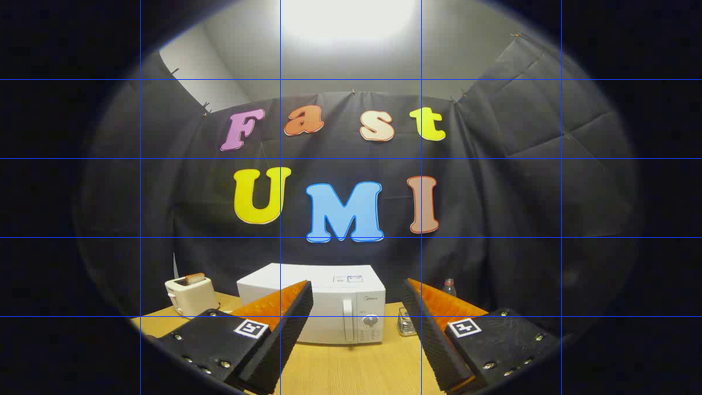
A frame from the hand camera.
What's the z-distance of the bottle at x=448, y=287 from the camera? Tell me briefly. Around 44.0cm.
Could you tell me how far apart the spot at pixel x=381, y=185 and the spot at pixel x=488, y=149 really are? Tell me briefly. Straight line: 60.3cm.
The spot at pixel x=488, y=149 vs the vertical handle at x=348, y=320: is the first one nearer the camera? No
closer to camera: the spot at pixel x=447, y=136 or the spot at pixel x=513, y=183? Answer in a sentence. The spot at pixel x=513, y=183 is the nearer one.
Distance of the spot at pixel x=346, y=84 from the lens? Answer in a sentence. The spot at pixel x=346, y=84 sits about 180.5cm away.
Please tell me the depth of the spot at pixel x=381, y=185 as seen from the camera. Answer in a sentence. It's 85.7cm away.
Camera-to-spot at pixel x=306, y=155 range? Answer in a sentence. It's about 90.4cm away.
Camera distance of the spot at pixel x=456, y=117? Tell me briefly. Roughly 90.8cm.
